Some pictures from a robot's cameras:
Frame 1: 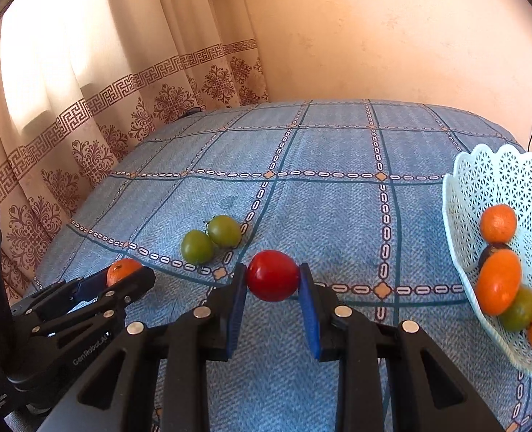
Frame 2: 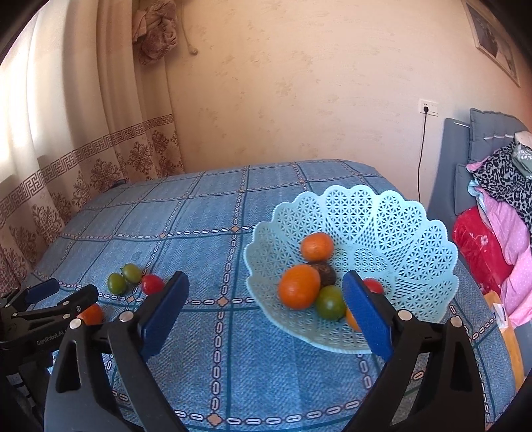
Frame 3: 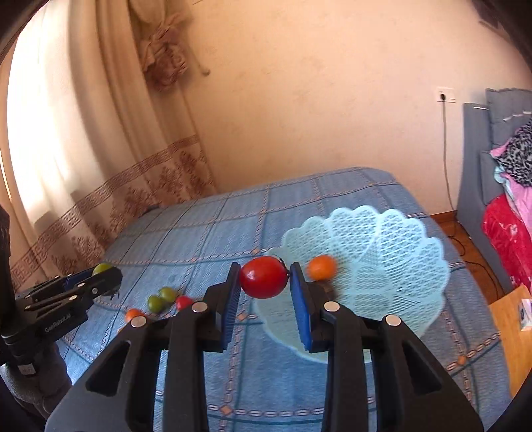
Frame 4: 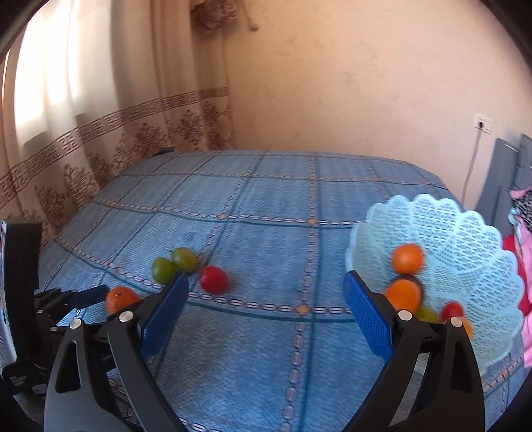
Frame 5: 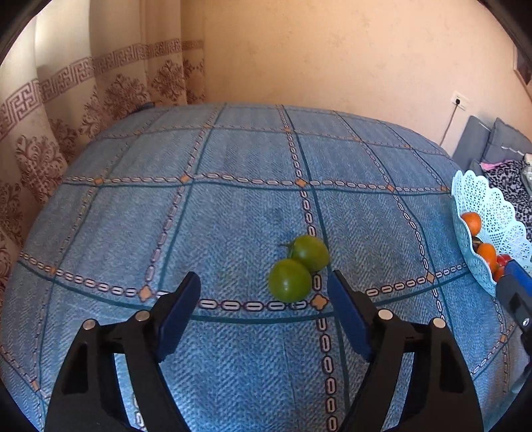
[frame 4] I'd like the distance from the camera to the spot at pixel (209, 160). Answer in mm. Around 473 mm.
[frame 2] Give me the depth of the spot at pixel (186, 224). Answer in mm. Estimated at 331 mm.
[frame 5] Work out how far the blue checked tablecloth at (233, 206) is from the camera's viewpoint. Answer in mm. Close to 190 mm.
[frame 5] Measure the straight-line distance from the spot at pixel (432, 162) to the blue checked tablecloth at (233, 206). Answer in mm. It comes to 392 mm.
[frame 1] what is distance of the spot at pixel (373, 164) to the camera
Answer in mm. It's roughly 227 mm from the lens.
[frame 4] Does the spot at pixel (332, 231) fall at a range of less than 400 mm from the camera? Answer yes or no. Yes.
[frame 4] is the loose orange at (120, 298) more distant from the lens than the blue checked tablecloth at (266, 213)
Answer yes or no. No.
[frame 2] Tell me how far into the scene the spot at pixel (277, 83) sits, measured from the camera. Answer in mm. About 890 mm.
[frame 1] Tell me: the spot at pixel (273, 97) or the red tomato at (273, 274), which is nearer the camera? The red tomato at (273, 274).
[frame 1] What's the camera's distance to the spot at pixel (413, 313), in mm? I'd estimate 116 mm.
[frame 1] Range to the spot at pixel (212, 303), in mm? 88 mm.
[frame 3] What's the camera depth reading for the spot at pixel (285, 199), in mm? 481 mm, roughly.
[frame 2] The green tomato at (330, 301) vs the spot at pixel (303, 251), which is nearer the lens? The green tomato at (330, 301) is closest.
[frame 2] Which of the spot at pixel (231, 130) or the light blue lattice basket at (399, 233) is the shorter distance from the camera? It's the light blue lattice basket at (399, 233).
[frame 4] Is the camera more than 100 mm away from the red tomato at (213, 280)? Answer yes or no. Yes.
